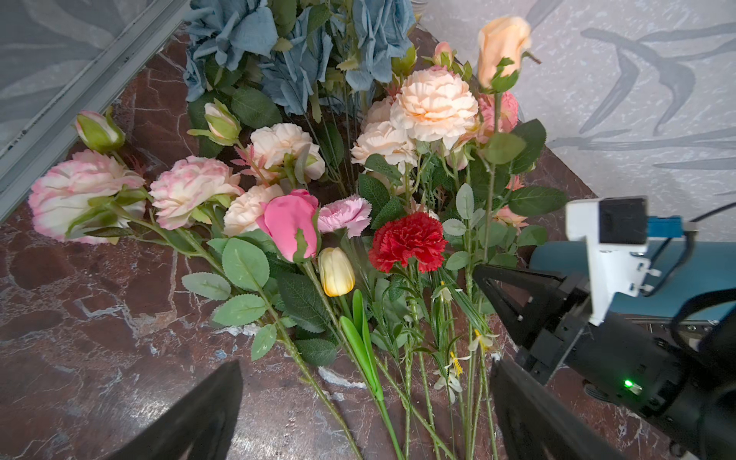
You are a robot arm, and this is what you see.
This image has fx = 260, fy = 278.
What advance is still needed to bring the fingertips level with the yellow tulip at <335, 269>?
A. 30 mm B. 137 mm C. 65 mm
B. 137 mm
would 270 mm of forward travel leave the gripper short of the red carnation
A. Yes B. No
B. No
Within 30 mm, is the end effector aimed at the yellow tulip at <335, 269>?
A. No B. Yes
A. No
From the wrist camera, does the red carnation show up left or right of the gripper?
A. left B. right
B. right
